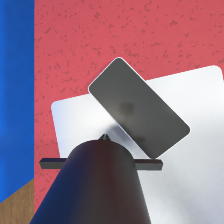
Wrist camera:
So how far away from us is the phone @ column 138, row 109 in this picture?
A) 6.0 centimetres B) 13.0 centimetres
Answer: B
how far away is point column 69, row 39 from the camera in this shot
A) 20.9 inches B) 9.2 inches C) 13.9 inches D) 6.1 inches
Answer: D
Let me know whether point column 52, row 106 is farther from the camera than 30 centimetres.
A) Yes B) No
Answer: B
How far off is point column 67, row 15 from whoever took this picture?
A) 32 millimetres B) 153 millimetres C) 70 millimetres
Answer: B
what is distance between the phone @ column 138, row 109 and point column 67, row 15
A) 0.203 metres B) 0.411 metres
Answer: A
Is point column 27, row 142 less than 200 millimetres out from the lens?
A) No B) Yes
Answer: A
